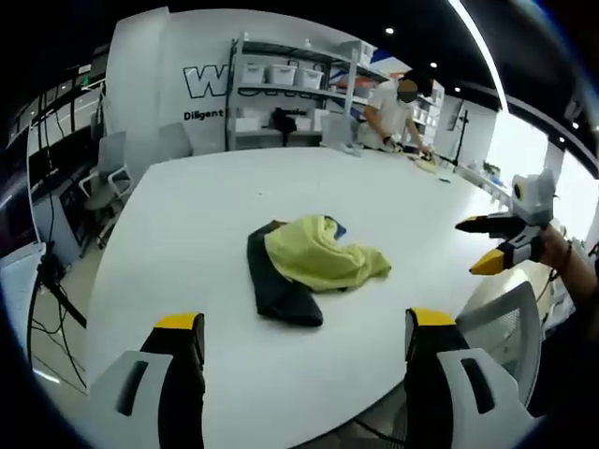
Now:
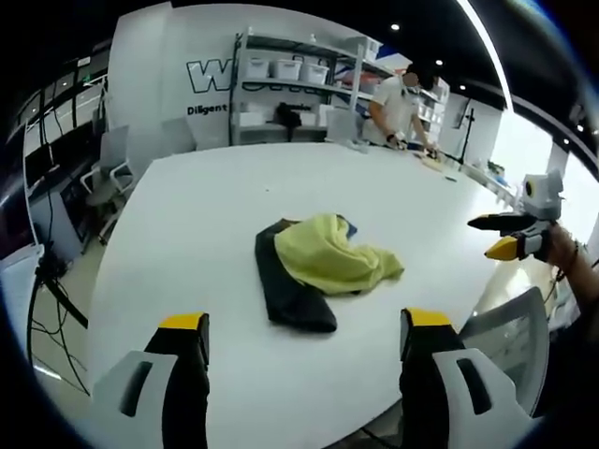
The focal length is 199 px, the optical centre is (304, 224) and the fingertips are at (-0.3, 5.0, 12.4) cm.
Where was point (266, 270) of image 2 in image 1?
[256, 269]
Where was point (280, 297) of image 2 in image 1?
[270, 294]
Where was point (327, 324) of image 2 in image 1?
[314, 318]
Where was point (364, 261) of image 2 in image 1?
[350, 258]
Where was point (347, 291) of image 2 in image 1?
[334, 288]
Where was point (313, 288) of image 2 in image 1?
[301, 285]
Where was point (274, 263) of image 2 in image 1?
[265, 262]
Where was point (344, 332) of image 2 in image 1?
[332, 327]
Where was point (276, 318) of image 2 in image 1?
[265, 313]
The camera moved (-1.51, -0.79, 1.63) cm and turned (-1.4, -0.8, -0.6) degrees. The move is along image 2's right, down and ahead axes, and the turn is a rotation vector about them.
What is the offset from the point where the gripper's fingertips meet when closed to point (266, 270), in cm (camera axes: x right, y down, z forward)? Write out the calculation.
Match in image 1: (256, 269)
Lens distortion: small
Without the rotation = (256, 269) rotated by (1.4, 0.8, 0.6) degrees = (259, 263)
Disparity in x = 259 − 266 = -7 px, too small to triangulate
Depth ≈ 32.1 cm
Right of the camera ≈ -6.3 cm
Down from the camera ≈ 7.8 cm
From the fingertips = (right, down, depth) − fingertips = (-6.3, 7.8, 32.1) − (-0.3, 5.0, 12.4) = (-6.0, 2.8, 19.7) cm
Between the fingers? no
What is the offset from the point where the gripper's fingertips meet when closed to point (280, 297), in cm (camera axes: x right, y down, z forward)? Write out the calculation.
Match in image 1: (270, 294)
Lens distortion: small
Without the rotation = (270, 294) rotated by (1.4, 0.8, 0.6) degrees = (272, 288)
Disparity in y = 288 − 297 = -9 px, too small to triangulate
Depth ≈ 27.1 cm
Right of the camera ≈ -3.4 cm
Down from the camera ≈ 10.5 cm
From the fingertips = (right, down, depth) − fingertips = (-3.4, 10.5, 27.1) − (-0.3, 5.0, 12.4) = (-3.1, 5.5, 14.7) cm
Between the fingers? no
